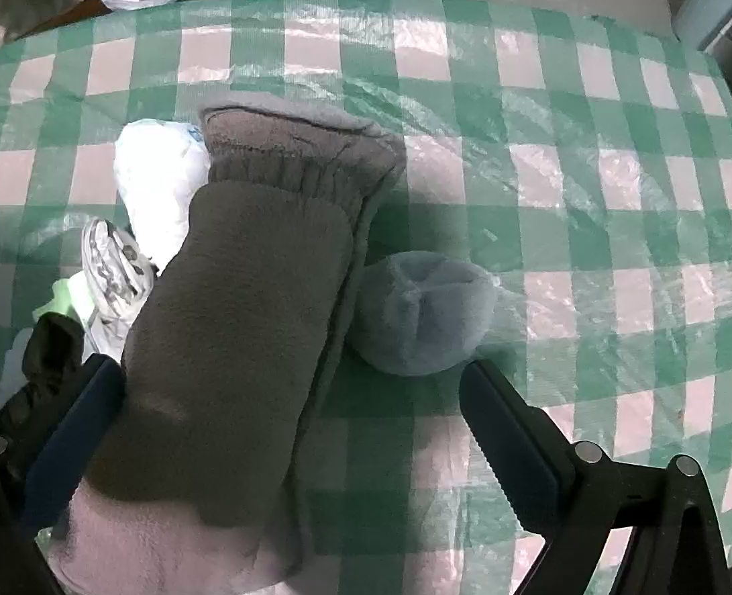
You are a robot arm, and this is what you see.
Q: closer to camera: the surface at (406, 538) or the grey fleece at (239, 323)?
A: the grey fleece at (239, 323)
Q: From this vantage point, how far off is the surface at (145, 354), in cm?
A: 10.5 cm
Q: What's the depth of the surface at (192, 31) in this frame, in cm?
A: 18.0 cm
